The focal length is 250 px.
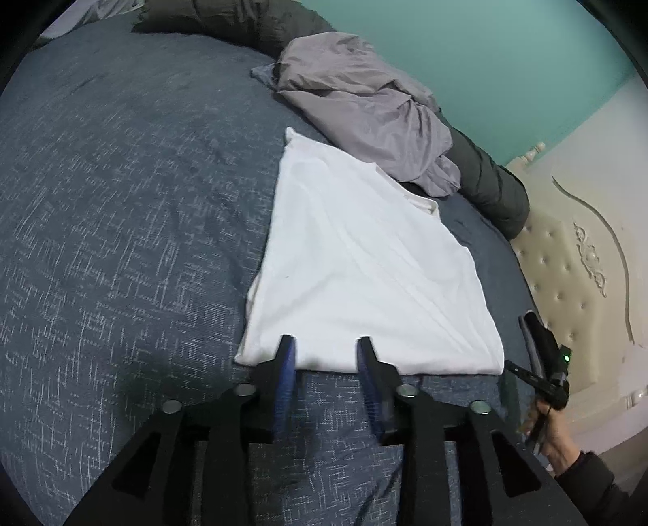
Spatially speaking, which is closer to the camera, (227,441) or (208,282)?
(227,441)

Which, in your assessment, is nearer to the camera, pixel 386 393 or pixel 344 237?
pixel 386 393

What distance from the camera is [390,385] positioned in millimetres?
84

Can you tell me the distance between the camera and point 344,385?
20.5 centimetres

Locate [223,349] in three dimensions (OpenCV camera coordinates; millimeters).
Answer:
(-66, 47, 150)

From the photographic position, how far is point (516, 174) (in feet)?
3.295

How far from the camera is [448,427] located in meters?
0.062

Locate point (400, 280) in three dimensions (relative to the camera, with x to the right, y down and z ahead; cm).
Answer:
(9.4, 0.3, 29.8)

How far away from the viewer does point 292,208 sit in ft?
0.753

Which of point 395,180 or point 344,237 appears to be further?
point 395,180

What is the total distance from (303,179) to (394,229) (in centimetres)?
15.8

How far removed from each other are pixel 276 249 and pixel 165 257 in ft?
0.284

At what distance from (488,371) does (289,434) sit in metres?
0.375

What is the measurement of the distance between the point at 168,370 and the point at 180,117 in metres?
0.269

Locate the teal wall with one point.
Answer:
[506, 61]

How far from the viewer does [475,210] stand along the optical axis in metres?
0.877

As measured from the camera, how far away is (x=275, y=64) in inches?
16.15

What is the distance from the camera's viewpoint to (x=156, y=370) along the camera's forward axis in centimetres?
11.7
